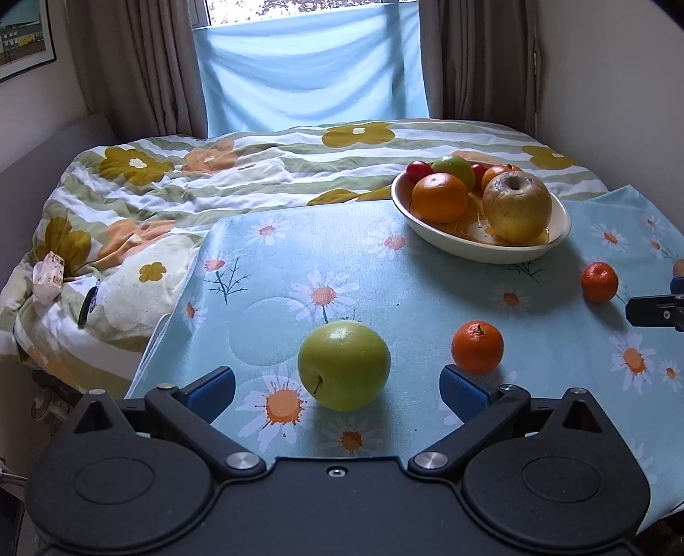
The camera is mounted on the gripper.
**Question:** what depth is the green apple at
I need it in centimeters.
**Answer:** Approximately 17.1 centimetres.

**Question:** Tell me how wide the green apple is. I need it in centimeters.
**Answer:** Approximately 5.2 centimetres.

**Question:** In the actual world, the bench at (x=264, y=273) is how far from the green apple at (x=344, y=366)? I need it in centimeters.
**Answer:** Approximately 16.5 centimetres.

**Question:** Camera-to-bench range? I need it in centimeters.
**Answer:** Approximately 30.5 centimetres.

